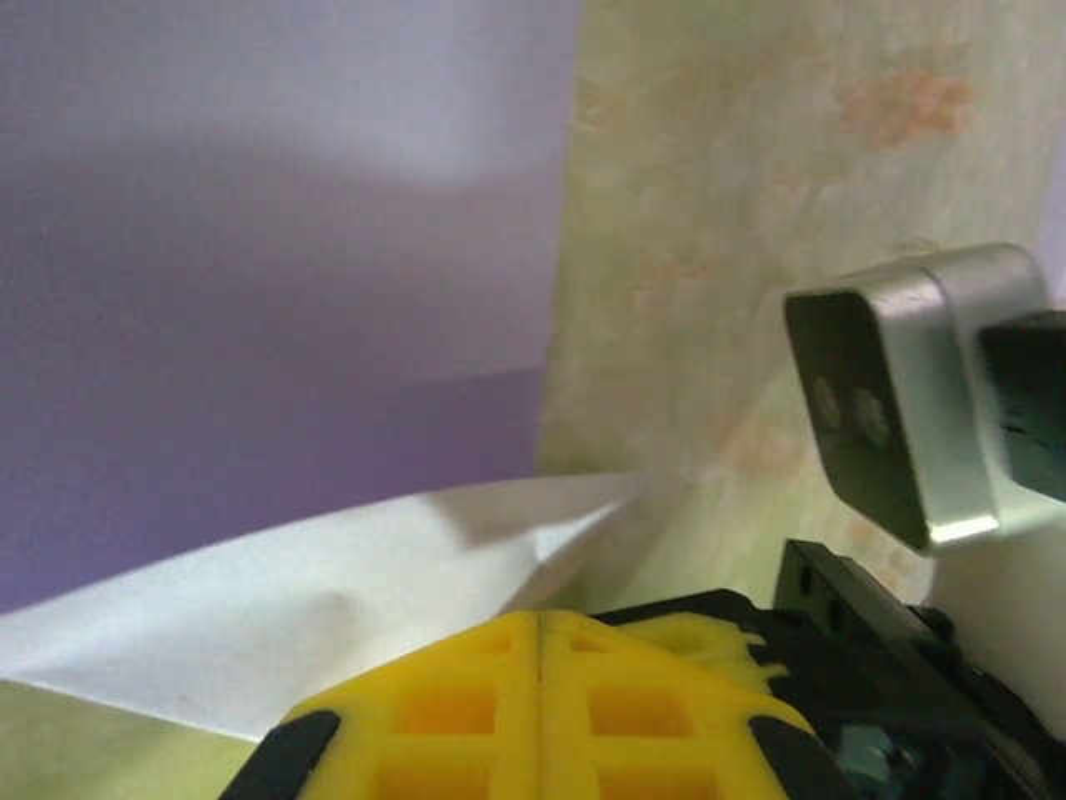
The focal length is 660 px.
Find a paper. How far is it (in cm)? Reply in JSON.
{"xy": [217, 637], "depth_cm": 8.8}
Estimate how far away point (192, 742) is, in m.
0.088
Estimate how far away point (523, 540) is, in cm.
13.0
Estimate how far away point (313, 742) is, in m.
0.059
